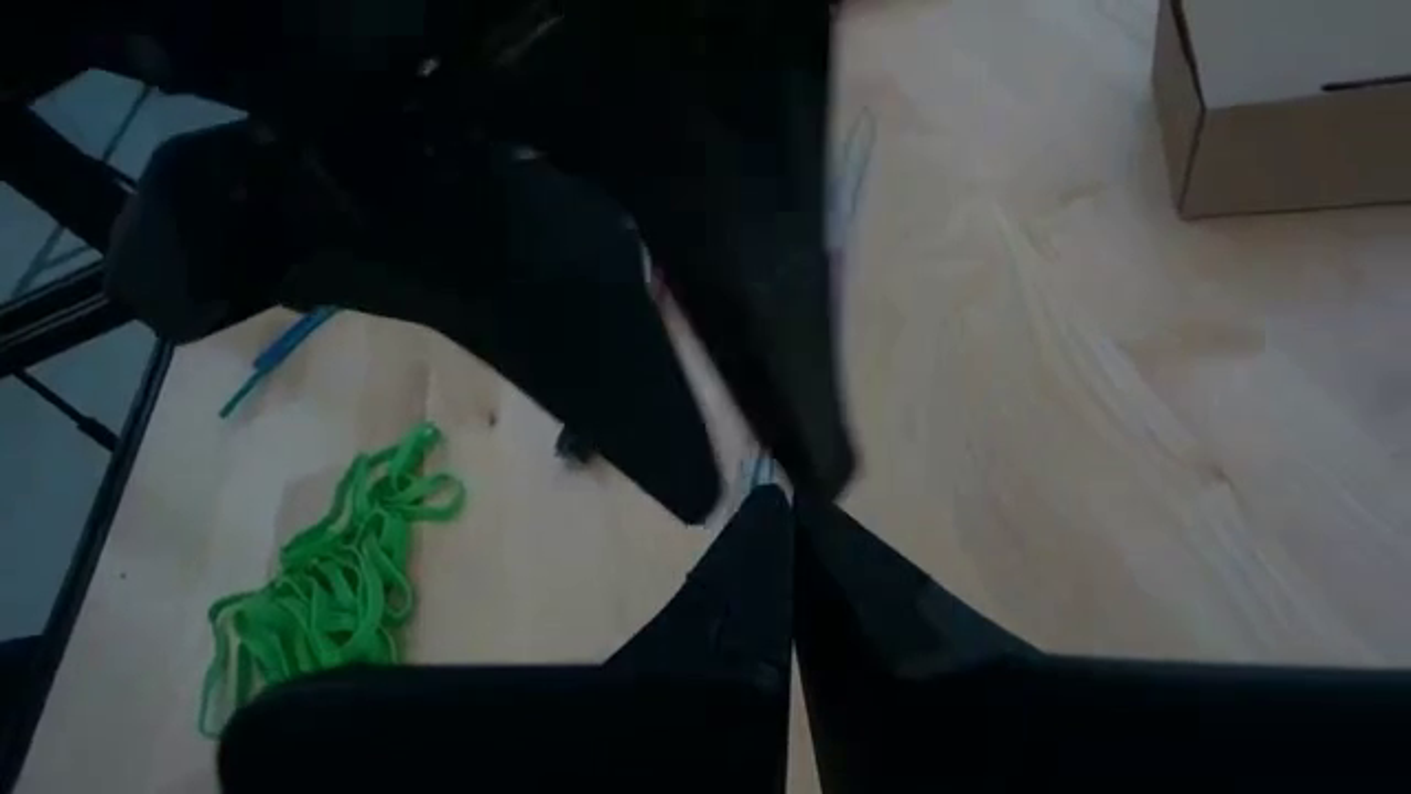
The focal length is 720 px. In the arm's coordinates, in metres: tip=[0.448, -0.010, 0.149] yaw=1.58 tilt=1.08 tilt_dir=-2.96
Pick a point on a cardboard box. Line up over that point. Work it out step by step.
Cardboard box: at (1286, 117)
Going straight down, the gripper lands at: (895, 756)
Offset right in the picture ≈ 0.175 m
Offset up in the picture ≈ 0.183 m
Picture right, in the arm's axes = (cos(yaw), sin(yaw)) = (cos(1.58), sin(1.58)) = (-0.009, 1.000)
Picture up, in the arm's axes = (-sin(yaw), cos(yaw)) = (-1.000, -0.009)
Move = offset right · picture right + offset up · picture up = 0.175 · (-0.009, 1.000) + 0.183 · (-1.000, -0.009) = (-0.185, 0.173) m
Target = tip + move = (0.448, -0.010) + (-0.185, 0.173) = (0.263, 0.163) m
Distance to move = √((-0.185)² + 0.173²) = 0.253 m
Lined up before moving (within 0.02 m)? 0.253 ≥ 0.02, so no
